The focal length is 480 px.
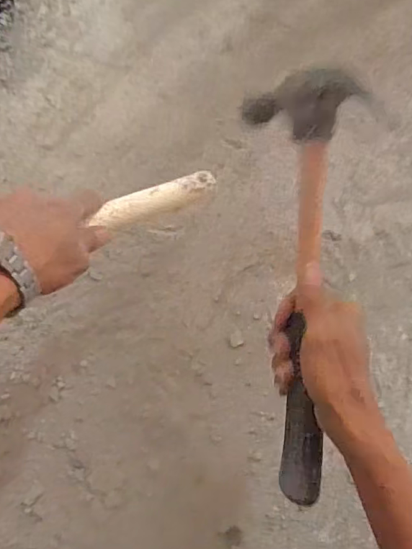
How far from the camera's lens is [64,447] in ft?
1.676

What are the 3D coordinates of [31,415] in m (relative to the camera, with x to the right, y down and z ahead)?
(-0.185, 0.155, 0.523)

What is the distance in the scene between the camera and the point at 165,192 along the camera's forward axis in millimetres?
472

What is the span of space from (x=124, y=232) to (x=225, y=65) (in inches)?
9.27

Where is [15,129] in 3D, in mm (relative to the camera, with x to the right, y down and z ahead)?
(-218, -162, 617)

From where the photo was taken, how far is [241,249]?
549mm

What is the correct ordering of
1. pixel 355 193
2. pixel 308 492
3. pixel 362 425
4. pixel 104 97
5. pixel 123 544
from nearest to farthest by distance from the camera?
pixel 362 425 < pixel 308 492 < pixel 123 544 < pixel 355 193 < pixel 104 97

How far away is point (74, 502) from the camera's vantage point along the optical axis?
494mm

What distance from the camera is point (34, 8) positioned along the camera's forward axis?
0.660 metres

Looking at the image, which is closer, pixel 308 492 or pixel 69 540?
pixel 308 492

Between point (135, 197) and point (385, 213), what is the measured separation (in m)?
0.274

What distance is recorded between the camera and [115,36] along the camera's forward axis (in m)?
0.645

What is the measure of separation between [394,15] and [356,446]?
53.6 centimetres

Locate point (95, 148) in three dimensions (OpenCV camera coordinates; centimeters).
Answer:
(-12.6, -14.2, 60.6)

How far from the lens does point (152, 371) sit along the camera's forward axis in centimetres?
52.7

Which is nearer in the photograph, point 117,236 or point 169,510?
point 169,510

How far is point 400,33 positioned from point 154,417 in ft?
1.753

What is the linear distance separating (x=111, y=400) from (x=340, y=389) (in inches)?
11.42

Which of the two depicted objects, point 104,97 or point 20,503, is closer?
point 20,503

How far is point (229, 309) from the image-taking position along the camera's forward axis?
53.2 centimetres

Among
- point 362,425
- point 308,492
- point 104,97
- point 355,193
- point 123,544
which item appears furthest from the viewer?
point 104,97

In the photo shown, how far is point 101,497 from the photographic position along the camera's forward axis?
49.3cm

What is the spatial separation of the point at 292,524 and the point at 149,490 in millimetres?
154
